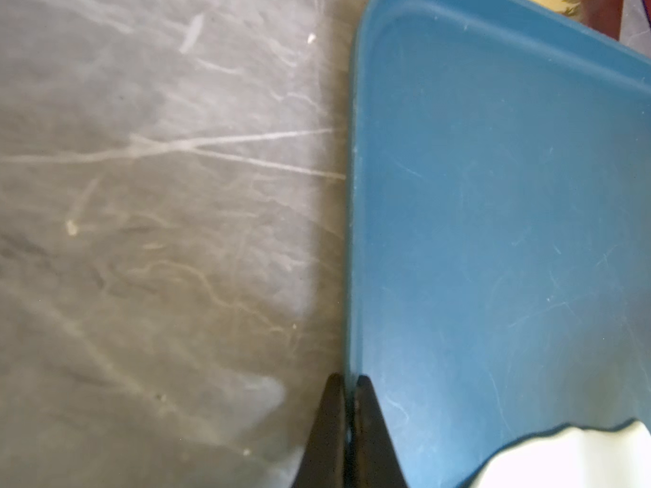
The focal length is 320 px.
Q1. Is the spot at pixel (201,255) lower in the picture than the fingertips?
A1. No.

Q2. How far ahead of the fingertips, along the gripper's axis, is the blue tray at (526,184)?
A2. Approx. 6.1 cm.

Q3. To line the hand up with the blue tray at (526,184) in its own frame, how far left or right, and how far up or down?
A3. Go 7.6 cm to the right and 3.8 cm up.

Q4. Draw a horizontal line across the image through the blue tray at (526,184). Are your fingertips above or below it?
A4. In the image, the fingertips are below the blue tray at (526,184).

